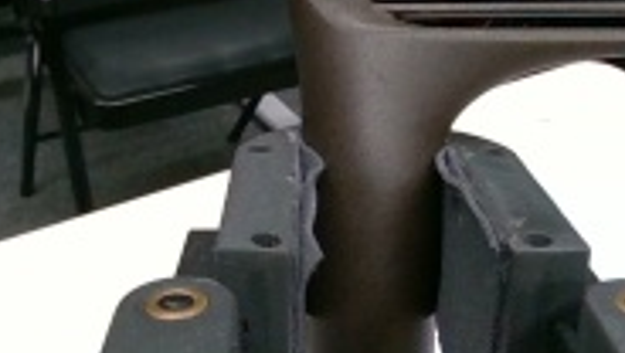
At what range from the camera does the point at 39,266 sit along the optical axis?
1.089ft

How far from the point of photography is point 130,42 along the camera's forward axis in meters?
0.964

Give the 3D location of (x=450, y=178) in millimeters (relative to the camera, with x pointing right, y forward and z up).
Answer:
(18, 97, 0)

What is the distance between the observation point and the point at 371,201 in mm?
100

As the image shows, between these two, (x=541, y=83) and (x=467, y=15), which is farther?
(x=541, y=83)

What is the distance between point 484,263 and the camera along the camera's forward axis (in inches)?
3.29

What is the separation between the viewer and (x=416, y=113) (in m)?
0.099

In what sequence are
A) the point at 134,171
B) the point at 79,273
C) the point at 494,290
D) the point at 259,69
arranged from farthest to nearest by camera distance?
the point at 134,171, the point at 259,69, the point at 79,273, the point at 494,290

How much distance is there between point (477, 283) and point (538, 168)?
31.6cm

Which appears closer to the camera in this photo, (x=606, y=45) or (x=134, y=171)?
(x=606, y=45)

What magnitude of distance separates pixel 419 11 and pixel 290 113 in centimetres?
148.3

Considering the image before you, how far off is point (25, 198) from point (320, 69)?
4.512 ft

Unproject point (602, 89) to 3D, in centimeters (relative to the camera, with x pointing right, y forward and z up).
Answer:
(19.9, 50.4, 5.9)

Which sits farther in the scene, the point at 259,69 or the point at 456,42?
the point at 259,69

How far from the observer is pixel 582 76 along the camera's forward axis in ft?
1.699

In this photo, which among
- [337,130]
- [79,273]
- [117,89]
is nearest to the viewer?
[337,130]

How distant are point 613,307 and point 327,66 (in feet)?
0.158

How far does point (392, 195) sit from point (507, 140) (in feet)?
1.168

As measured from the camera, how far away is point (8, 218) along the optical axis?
1.325m

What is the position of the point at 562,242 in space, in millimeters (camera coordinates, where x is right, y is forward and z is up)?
(27, 80, -7)

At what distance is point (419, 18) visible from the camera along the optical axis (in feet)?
0.340

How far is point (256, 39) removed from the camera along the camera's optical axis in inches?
39.23
